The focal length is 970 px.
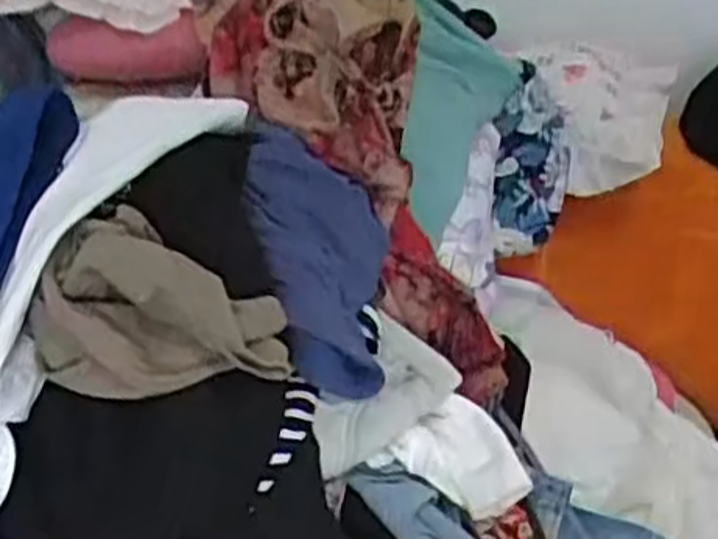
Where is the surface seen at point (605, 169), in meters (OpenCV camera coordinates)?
(0.271, -0.111, 1.057)

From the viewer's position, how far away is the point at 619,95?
119.4 cm

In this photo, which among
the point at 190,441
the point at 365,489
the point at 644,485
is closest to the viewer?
the point at 190,441

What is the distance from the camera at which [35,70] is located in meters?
1.22

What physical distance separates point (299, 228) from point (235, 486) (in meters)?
0.21

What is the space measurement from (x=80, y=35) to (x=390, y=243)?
48.0 cm

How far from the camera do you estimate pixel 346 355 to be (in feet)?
2.25

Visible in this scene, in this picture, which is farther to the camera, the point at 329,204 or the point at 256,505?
the point at 329,204

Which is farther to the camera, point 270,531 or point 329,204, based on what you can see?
point 329,204

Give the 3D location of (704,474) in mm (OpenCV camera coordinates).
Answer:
(338, 200, 934)

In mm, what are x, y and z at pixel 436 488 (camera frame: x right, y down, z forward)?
(59, 167, 739)

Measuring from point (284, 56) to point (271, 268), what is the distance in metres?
0.33

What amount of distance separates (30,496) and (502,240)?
0.55m

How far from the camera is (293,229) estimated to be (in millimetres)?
730

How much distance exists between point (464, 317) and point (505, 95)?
0.956ft

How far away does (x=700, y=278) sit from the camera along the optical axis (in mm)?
1161

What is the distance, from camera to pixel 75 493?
591 millimetres

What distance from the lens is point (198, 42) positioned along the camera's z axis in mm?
1033

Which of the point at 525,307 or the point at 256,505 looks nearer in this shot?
the point at 256,505

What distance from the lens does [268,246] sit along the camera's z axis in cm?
69.4

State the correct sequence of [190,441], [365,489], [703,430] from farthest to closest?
[703,430] > [365,489] > [190,441]

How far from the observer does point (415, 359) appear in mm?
757

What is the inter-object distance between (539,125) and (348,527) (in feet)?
1.79
